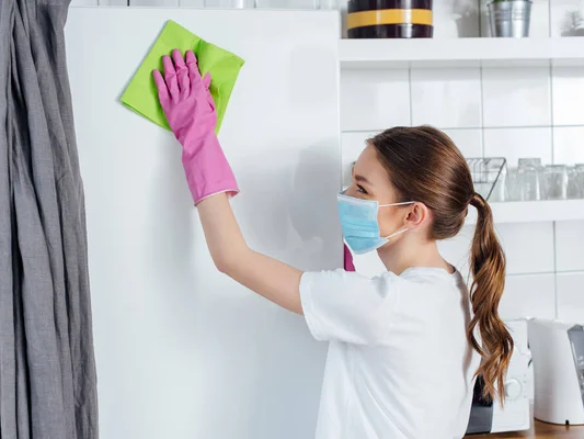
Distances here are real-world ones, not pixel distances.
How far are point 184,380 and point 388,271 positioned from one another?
0.38 meters

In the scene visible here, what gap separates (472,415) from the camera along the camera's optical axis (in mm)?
1922

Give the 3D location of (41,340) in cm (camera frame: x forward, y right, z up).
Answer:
(112, -35, -17)

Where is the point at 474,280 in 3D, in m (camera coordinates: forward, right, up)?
(1.43, 0.32, -0.11)

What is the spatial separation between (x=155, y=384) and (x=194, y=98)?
0.47 m

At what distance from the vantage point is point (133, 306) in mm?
1324

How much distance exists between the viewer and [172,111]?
1.27 meters

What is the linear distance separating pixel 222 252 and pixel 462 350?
0.45 metres

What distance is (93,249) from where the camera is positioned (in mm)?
1306

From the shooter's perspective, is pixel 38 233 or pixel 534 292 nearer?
pixel 38 233

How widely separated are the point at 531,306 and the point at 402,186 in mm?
1089

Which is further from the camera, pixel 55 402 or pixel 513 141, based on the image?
pixel 513 141

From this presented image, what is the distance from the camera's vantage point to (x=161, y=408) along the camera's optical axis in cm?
134

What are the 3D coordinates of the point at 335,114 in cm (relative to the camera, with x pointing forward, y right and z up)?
(135, 7, 17)

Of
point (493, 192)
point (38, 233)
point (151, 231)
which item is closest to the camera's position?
point (38, 233)

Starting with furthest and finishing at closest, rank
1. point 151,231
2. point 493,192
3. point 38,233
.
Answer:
point 493,192
point 151,231
point 38,233

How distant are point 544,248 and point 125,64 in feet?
4.63

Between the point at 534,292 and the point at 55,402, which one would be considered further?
the point at 534,292

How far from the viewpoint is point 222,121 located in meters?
1.31

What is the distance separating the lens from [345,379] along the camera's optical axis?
133cm

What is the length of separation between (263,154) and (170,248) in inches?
8.5

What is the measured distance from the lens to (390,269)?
4.59ft

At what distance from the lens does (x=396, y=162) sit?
1.33 meters
